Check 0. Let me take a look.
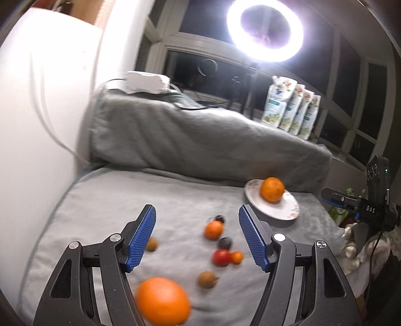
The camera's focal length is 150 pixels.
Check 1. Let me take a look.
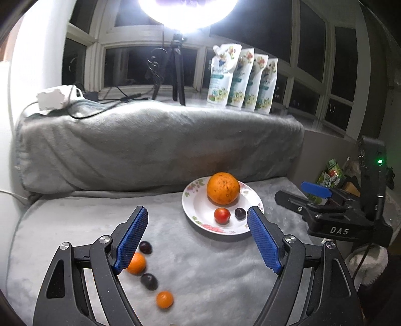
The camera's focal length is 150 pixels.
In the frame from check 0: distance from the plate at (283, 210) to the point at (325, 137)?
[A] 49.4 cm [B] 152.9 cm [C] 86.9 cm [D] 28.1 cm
B
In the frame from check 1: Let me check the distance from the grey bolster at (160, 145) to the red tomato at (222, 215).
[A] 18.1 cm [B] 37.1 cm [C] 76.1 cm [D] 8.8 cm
A
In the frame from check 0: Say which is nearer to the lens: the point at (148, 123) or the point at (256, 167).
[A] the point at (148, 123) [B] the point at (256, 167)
A
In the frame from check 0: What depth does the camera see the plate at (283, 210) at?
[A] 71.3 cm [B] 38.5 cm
B
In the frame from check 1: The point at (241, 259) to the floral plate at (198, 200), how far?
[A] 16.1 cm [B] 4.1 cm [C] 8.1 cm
A
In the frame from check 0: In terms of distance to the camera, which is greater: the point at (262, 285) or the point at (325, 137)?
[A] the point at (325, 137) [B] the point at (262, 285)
A
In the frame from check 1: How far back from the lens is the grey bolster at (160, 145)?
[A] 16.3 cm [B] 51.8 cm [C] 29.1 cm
C
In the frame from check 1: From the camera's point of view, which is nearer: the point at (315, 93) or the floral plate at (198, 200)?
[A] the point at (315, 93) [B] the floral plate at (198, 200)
B
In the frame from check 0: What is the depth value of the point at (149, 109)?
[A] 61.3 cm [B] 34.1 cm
B
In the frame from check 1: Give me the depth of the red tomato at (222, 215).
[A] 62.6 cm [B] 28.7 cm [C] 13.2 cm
B
